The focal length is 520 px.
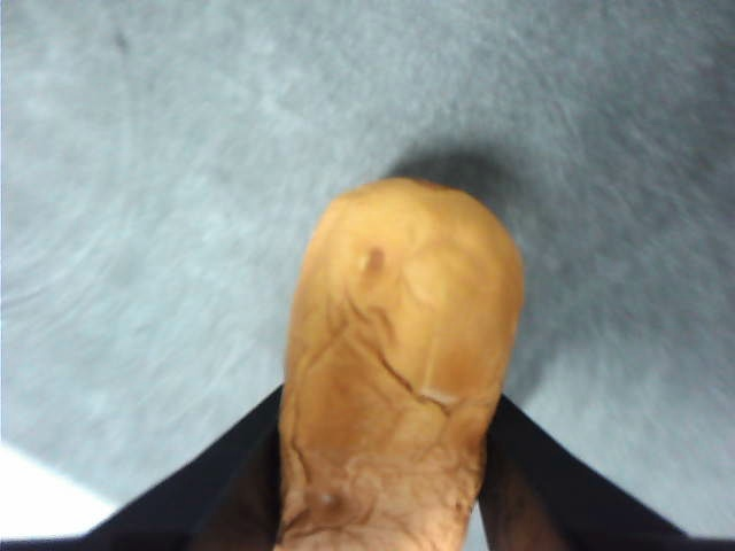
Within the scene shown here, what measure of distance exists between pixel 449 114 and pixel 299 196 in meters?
0.04

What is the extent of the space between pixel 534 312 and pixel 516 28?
71 millimetres

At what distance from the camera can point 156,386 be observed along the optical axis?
0.534 ft

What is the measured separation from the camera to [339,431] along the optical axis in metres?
0.10

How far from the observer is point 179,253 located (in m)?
0.15

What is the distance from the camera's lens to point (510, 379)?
0.472 feet

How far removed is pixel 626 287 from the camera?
0.435 feet

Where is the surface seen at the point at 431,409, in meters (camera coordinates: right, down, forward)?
(0.011, 0.026, 0.100)

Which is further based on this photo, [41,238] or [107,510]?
[107,510]

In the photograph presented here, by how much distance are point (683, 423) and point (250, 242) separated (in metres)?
0.13

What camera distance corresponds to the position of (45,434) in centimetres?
17.4

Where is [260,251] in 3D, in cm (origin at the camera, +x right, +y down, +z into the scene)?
(-3.3, -0.6, 14.7)

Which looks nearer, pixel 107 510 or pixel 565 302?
pixel 565 302

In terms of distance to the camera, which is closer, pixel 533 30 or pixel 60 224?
pixel 533 30

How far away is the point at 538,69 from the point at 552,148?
0.062 feet

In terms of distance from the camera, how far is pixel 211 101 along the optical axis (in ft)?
0.45

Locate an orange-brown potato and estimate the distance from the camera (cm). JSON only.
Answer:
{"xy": [395, 355], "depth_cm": 10.0}

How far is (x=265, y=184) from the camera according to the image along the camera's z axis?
0.464 ft
